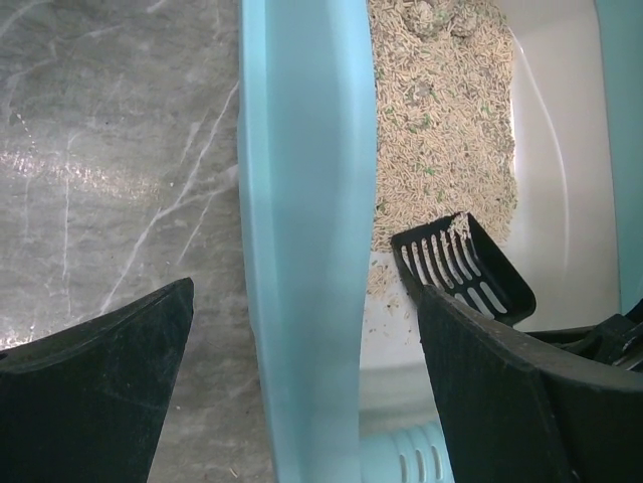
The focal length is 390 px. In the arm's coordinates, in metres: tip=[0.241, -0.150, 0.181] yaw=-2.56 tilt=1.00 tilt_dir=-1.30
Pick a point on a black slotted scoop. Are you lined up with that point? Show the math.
Black slotted scoop: at (460, 262)
Going straight down, the gripper lands at: (250, 281)
Offset right in the image ≈ 0.226 m
Offset up in the image ≈ 0.013 m
Image right, in the arm's axes = (cos(yaw), sin(yaw)) = (cos(-2.56), sin(-2.56)) = (-0.836, -0.549)
Image up, in the arm's axes = (-sin(yaw), cos(yaw)) = (0.549, -0.836)
Move = offset right · image right + offset up · image up = 0.226 · (-0.836, -0.549) + 0.013 · (0.549, -0.836) = (-0.182, -0.135) m
Goal = tip + move = (0.241, -0.150) + (-0.182, -0.135) = (0.059, -0.285) m
Distance to move = √((-0.182)² + (-0.135)²) = 0.227 m
Lined up (within 0.02 m)? 0.227 ≥ 0.02, so no
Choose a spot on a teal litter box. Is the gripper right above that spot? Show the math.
Teal litter box: at (306, 118)
Going straight down, the gripper lands at: (250, 281)
Offset right in the image ≈ 0.016 m
Offset up in the image ≈ 0.082 m
Image right, in the arm's axes = (cos(yaw), sin(yaw)) = (cos(-2.56), sin(-2.56)) = (-0.836, -0.549)
Image up, in the arm's axes = (-sin(yaw), cos(yaw)) = (0.549, -0.836)
Move = offset right · image right + offset up · image up = 0.016 · (-0.836, -0.549) + 0.082 · (0.549, -0.836) = (0.032, -0.077) m
Goal = tip + move = (0.241, -0.150) + (0.032, -0.077) = (0.273, -0.227) m
Distance to move = √(0.032² + (-0.077)²) = 0.083 m
Lined up (within 0.02 m)? 0.083 ≥ 0.02, so no
